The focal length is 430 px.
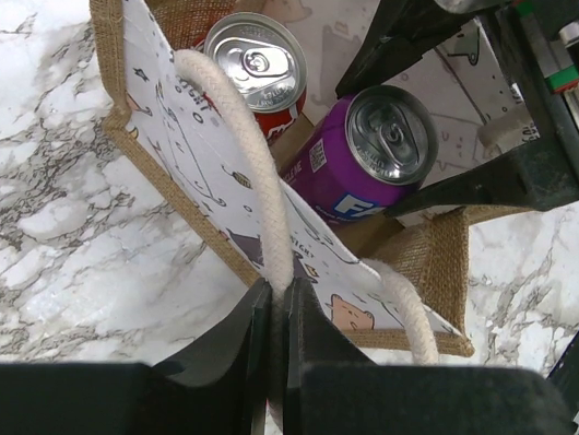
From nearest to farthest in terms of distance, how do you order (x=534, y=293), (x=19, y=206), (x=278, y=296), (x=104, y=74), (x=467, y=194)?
(x=278, y=296) < (x=467, y=194) < (x=104, y=74) < (x=19, y=206) < (x=534, y=293)

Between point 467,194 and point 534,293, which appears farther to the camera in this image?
point 534,293

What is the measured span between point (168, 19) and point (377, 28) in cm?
9.6

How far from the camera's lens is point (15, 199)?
27.1 centimetres

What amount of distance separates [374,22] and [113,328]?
23.4 centimetres

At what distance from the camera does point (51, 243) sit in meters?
0.273

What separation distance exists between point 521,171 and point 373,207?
4.08 inches

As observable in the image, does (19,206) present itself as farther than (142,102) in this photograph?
Yes

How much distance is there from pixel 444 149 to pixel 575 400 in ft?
1.054

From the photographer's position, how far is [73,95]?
11.63 inches

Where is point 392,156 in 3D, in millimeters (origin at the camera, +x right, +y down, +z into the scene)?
(52, -30, 215)

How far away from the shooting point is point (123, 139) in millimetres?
296

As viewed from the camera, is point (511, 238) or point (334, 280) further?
point (511, 238)

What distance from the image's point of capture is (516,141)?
0.724 feet

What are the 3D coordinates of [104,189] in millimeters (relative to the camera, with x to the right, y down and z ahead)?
(-124, -18, 290)

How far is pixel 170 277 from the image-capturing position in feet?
0.962

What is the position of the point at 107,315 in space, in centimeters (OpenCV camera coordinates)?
(-11.7, 6.3, 27.5)

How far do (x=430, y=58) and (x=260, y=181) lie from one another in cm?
15.6

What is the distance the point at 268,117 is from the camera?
21.7 centimetres

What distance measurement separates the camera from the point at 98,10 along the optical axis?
179 mm

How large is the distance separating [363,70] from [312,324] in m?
0.151

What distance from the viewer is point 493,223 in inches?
15.98

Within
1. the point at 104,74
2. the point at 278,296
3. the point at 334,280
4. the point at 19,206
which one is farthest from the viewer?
the point at 19,206
